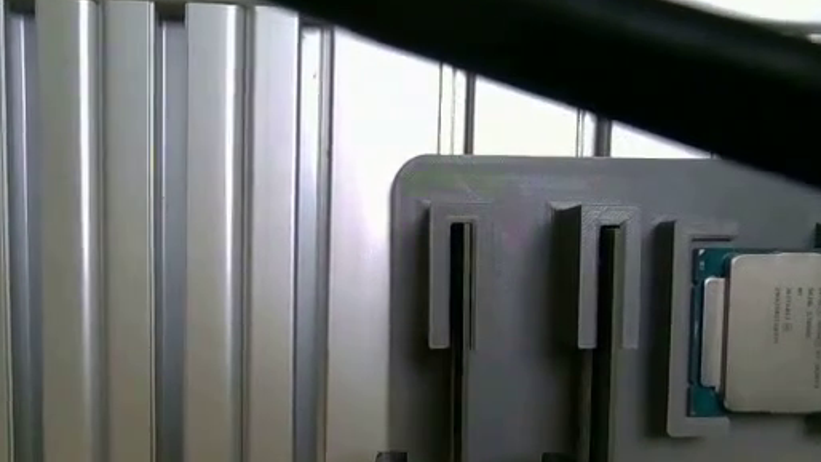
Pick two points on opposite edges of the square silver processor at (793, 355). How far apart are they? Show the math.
Physical size ≈ 4.3 cm
Endpoints: (791, 414), (798, 252)
Size in the image = √((798 − 791)² + (414 − 252)²) = 162 px
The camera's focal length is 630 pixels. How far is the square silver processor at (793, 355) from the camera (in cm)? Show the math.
Distance = focal length × physical size ÷ size in the image = 630 × 4.3 ÷ 162 = 16.7 cm
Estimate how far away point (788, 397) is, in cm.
16.5
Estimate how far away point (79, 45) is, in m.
0.174
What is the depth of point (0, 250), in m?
0.177
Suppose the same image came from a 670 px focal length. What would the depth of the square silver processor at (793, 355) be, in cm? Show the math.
Distance = focal length × physical size ÷ size in the image = 670 × 4.3 ÷ 162 = 17.8 cm
